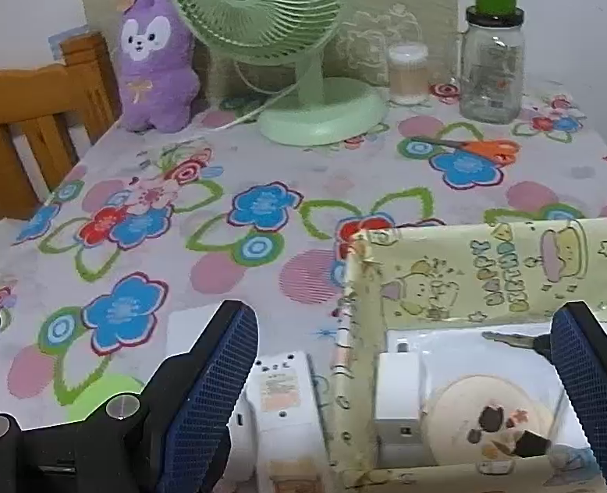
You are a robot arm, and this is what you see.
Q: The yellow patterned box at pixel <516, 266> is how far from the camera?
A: 0.279 metres
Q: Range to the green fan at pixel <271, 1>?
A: 0.429 metres
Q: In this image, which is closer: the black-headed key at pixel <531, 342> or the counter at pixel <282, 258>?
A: The black-headed key
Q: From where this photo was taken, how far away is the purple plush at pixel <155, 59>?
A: 0.615 metres
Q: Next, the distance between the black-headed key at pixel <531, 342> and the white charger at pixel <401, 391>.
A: 0.108 metres
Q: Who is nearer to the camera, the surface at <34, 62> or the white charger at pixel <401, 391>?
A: The white charger at pixel <401, 391>
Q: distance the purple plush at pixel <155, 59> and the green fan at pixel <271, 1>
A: 0.256 metres
